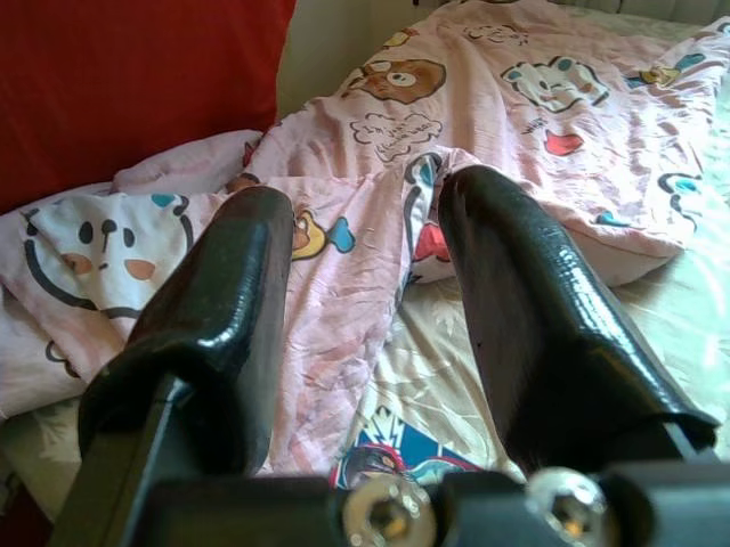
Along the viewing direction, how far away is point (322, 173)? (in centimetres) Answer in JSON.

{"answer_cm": 63.7}

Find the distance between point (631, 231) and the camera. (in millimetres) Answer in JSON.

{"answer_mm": 504}

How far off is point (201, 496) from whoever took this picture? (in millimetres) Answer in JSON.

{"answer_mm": 55}

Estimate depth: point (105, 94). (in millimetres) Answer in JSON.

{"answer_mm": 514}

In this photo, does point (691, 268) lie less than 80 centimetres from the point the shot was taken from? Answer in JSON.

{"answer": true}

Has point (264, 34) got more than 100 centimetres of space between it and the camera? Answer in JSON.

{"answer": false}

